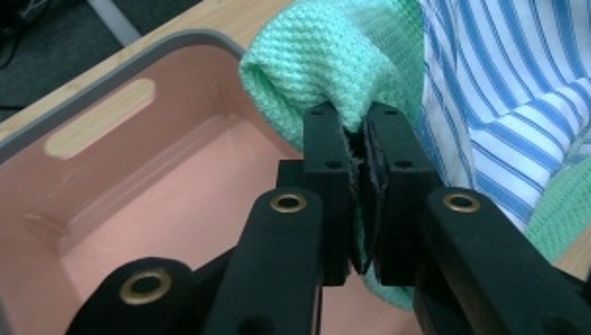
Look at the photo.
The spot at (78, 121) is at a depth of 30 cm.
Of the spot at (243, 172) and the spot at (352, 223), the one sitting further away is the spot at (243, 172).
The green cloth at (337, 57) is at a depth of 10 cm.
